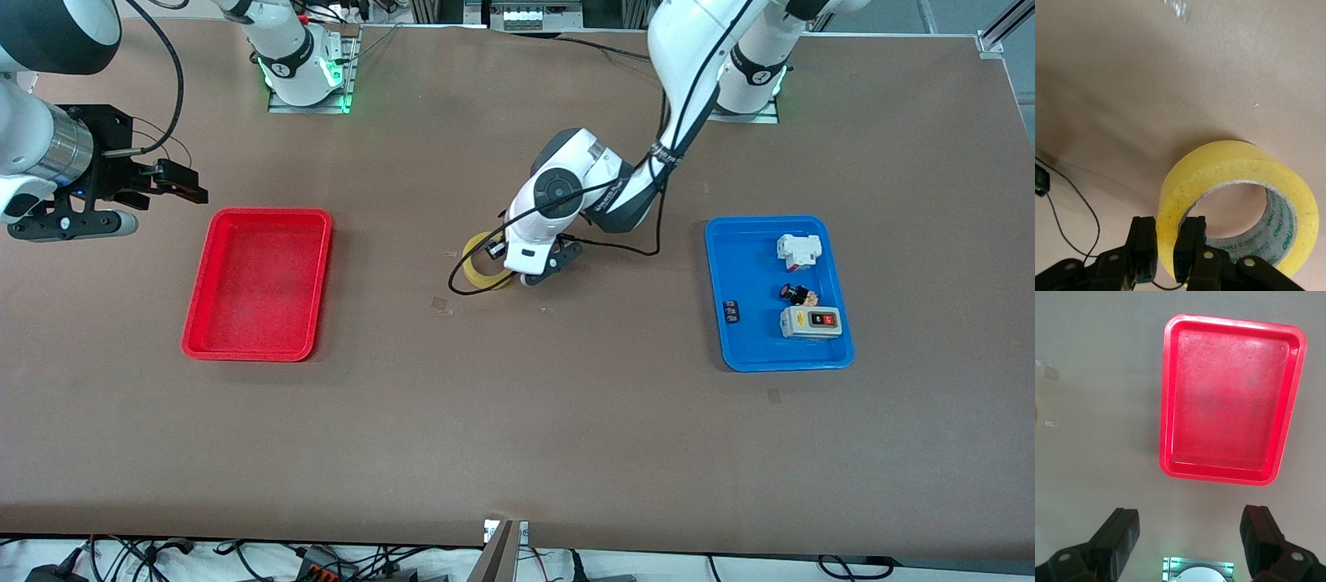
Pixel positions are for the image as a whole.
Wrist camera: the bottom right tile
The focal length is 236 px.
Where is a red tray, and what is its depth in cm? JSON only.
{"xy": [1232, 399], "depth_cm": 49.5}
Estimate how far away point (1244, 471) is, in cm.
54.3
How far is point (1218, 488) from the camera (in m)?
0.57
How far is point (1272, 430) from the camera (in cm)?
51.2
